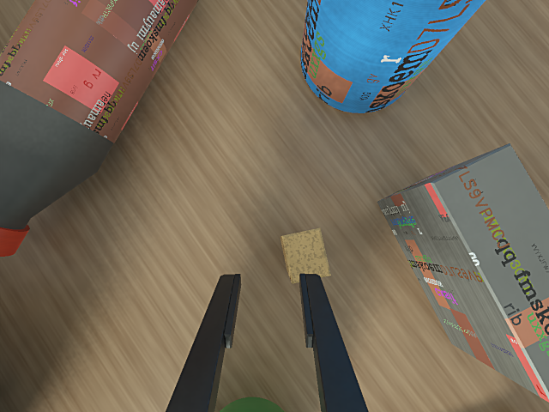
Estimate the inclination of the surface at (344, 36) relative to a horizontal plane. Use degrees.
90°
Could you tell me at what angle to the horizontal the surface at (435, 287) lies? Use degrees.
90°
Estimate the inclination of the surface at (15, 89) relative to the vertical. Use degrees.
84°
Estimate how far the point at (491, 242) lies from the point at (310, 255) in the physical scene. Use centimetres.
6.5 centimeters
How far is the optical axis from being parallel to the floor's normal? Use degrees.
6°
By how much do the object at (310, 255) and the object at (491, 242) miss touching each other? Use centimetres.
4.3 centimeters
